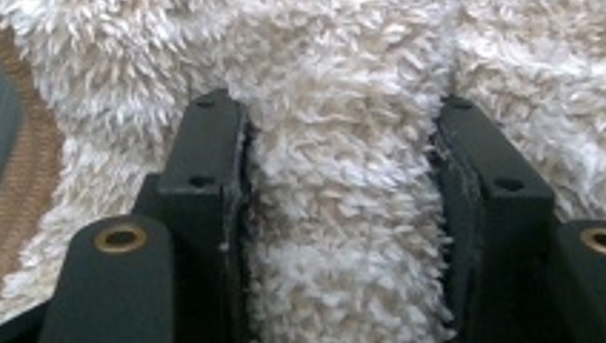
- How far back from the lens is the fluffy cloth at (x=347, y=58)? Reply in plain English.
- The depth is 0.10 m.
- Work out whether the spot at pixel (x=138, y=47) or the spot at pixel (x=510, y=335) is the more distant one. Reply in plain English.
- The spot at pixel (x=138, y=47), it's more distant.
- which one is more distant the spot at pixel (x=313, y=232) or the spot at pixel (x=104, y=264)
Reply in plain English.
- Probably the spot at pixel (x=313, y=232).
